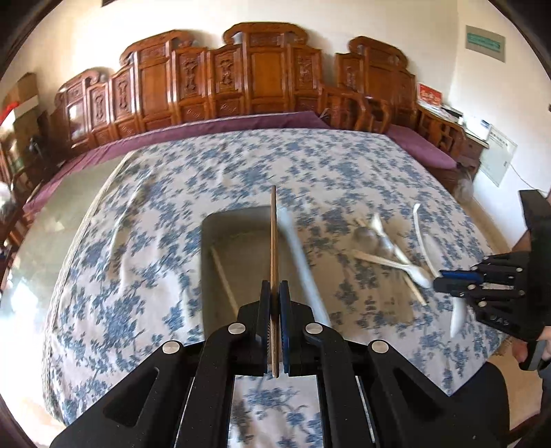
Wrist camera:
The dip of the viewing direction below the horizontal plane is 45 degrees.
